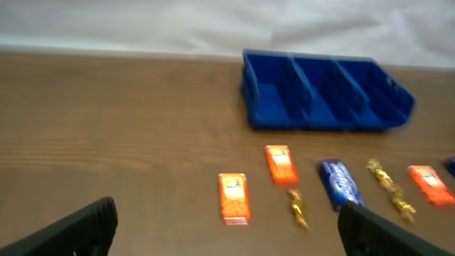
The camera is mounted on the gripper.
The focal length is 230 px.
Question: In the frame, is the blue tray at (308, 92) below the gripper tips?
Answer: No.

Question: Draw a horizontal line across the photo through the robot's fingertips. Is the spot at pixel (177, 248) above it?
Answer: No.

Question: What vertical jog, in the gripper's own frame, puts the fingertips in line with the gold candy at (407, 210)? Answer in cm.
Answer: It's 18.3 cm down.

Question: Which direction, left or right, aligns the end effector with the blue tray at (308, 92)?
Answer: Right for the blue tray at (308, 92).

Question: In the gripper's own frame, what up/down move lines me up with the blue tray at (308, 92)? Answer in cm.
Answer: Move 4.6 cm down.

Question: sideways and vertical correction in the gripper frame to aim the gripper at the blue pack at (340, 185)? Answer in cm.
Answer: Move 15.7 cm to the right and 14.8 cm down.

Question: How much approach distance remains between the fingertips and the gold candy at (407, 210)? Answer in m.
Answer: Roughly 0.193 m ahead of the tips.

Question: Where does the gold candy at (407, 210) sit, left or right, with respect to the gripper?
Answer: Right, that's it.

